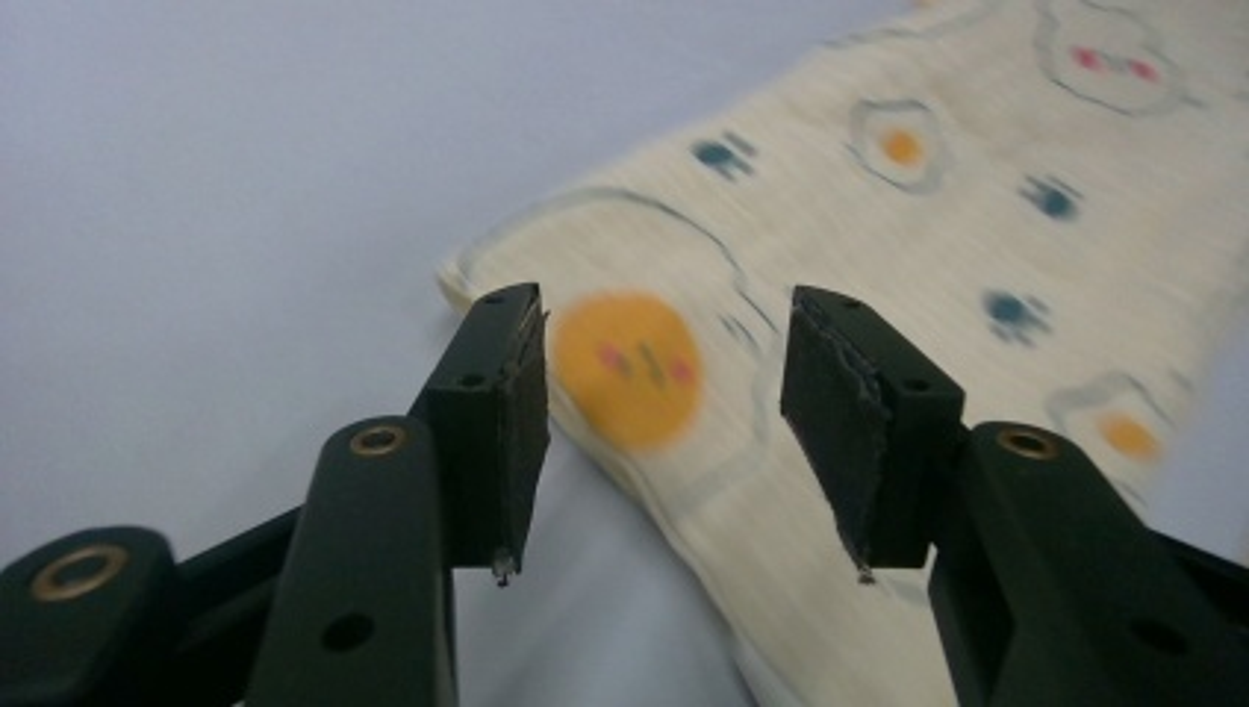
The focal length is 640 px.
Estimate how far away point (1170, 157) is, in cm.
21.6
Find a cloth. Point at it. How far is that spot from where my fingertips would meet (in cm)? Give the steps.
Where the fingertips would meet: at (652, 326), depth ≈ 10.8 cm
Cloth: at (982, 172), depth ≈ 20.1 cm
Ahead = object depth − fingertip depth = 20.1 − 10.8 = 9.3 cm
Right of the fingertips ≈ 10.8 cm
Down from the fingertips ≈ -5.3 cm
Distance = √(ahead² + right² + down²) = √(9.3² + 10.8² + (-5.3)²) = 15.2 cm
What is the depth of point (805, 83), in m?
0.210
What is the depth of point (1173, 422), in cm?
16.5
